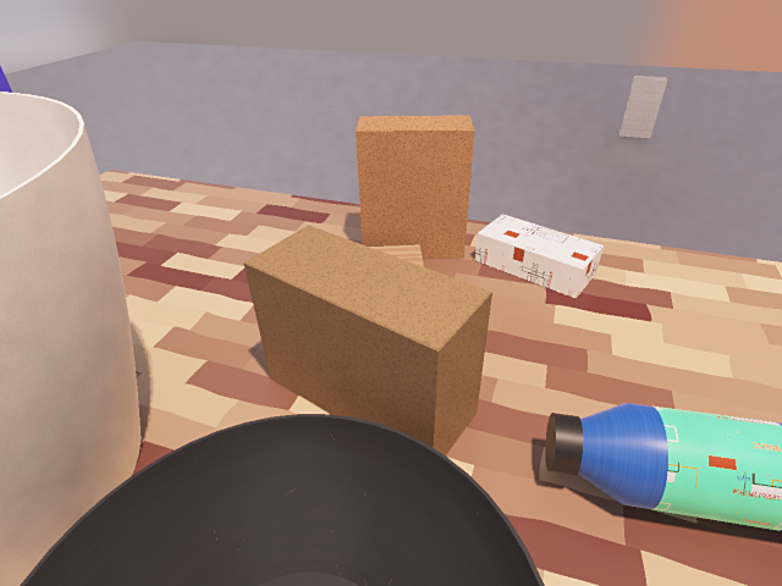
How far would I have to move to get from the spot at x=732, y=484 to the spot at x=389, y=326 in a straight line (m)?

approx. 0.17 meters

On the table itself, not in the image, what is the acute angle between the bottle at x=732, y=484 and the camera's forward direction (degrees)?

approx. 78°

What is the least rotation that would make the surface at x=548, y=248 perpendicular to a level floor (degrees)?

approx. 89°

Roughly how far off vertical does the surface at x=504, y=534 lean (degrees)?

approx. 22°

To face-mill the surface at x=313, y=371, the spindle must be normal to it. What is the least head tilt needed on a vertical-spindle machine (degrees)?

approx. 90°

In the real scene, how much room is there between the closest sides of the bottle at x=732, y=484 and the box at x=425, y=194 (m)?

approx. 0.21 meters

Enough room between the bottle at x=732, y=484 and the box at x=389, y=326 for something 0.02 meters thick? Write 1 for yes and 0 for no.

1

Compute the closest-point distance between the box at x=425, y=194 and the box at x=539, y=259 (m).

approx. 0.01 meters

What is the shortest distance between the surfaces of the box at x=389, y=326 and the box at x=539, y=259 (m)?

approx. 0.15 meters

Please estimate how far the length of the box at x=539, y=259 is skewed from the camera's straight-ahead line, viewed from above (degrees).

approx. 50°

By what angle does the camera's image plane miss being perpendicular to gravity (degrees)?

approx. 54°

